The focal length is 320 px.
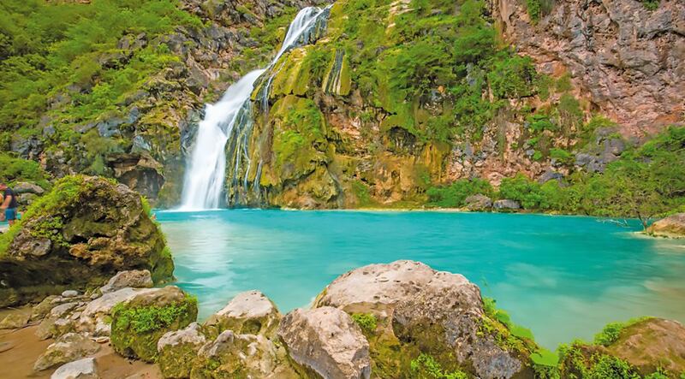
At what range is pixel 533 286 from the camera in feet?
20.2

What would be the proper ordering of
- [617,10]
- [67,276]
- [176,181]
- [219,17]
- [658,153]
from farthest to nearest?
1. [219,17]
2. [176,181]
3. [617,10]
4. [658,153]
5. [67,276]

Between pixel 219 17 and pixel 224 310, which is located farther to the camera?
pixel 219 17

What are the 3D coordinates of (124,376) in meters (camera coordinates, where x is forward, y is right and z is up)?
(2.77, -1.87, -1.60)

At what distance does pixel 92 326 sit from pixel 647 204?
659 inches

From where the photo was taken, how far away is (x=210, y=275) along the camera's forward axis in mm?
6812

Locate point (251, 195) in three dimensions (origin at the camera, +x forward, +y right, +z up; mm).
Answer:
(25031, -7067, -465)

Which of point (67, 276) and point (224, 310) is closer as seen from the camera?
point (224, 310)

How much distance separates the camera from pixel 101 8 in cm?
3784

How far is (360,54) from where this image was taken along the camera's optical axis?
2736 centimetres

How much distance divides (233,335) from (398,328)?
140cm

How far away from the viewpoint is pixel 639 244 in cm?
974

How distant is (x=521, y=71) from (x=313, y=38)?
65.2 ft

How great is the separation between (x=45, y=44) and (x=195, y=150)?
26.7 m

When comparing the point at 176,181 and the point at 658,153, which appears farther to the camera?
the point at 176,181

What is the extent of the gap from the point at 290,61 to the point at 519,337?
28.8 m

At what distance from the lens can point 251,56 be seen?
37875 millimetres

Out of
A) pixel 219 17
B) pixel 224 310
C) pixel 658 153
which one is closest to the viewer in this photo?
pixel 224 310

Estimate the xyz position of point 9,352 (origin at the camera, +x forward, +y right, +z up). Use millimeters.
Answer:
(3146, -3241, -1585)

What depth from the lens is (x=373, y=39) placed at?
28844 millimetres

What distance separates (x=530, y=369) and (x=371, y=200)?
74.1ft

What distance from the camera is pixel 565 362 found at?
6.84 ft

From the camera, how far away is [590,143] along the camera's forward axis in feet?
64.7
